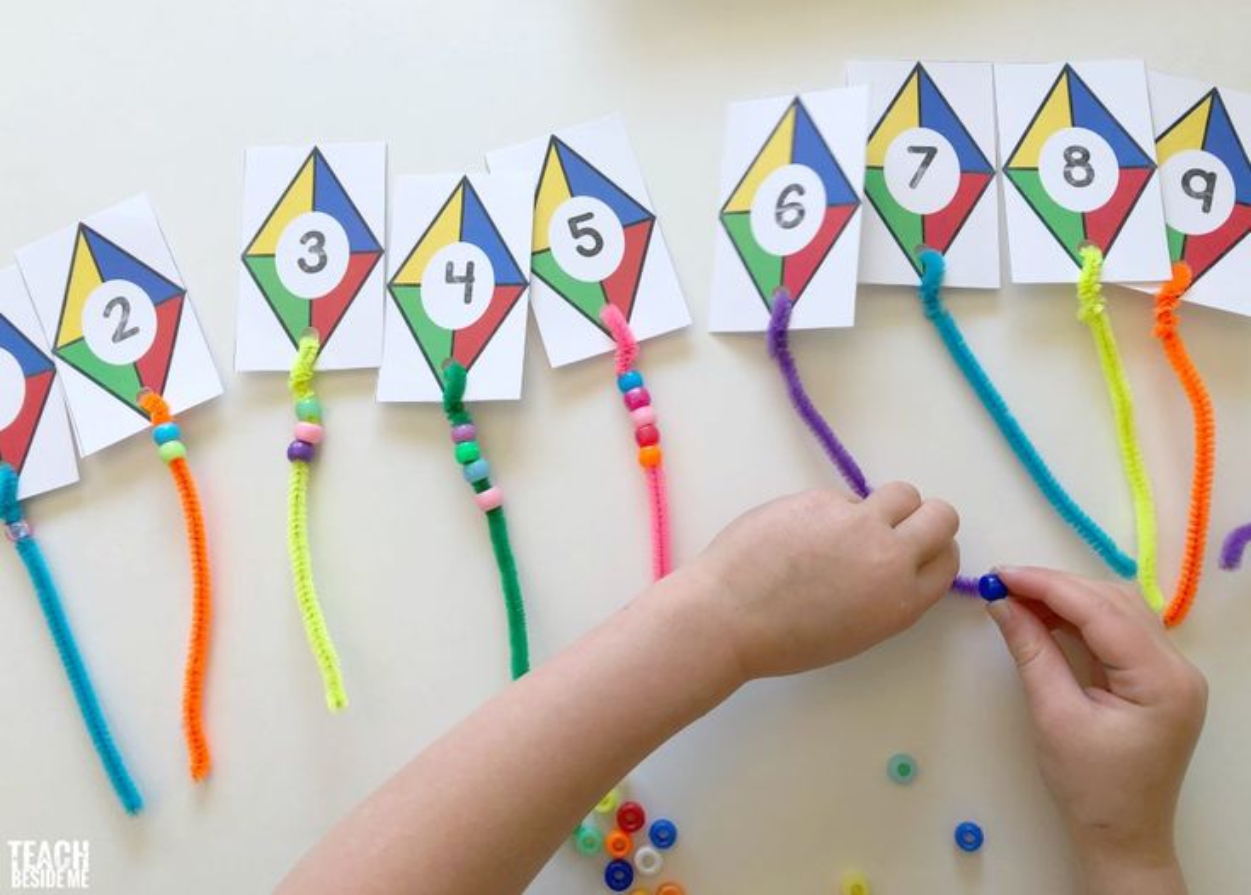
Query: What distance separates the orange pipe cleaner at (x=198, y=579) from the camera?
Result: Approximately 47.2 cm.
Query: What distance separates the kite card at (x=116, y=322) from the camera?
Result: Approximately 48.8 cm.
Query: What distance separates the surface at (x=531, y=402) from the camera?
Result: Approximately 47.4 cm.
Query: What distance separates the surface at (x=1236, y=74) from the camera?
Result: Approximately 46.9 cm.
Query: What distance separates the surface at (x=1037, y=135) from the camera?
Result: Approximately 46.6 cm.
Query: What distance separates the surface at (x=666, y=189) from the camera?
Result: Approximately 47.6 cm.
